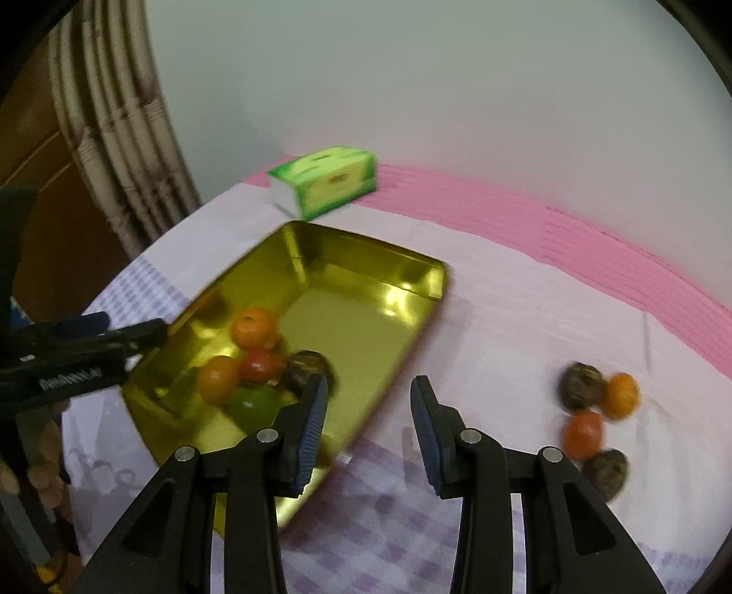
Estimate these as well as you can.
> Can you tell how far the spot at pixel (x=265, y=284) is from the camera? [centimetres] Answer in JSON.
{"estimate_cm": 27.7}
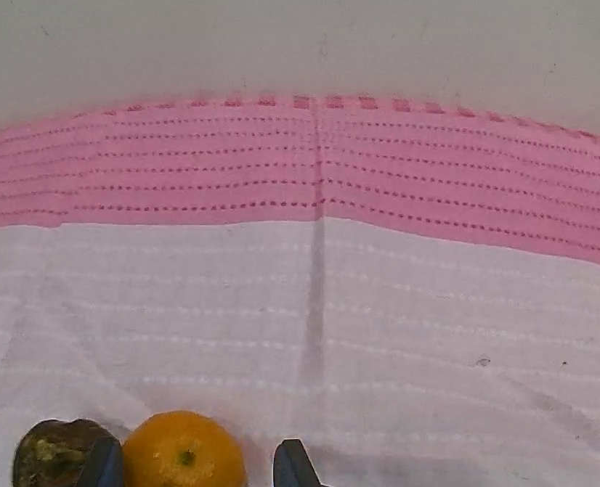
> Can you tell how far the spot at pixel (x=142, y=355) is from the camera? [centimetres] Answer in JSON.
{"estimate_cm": 17.5}
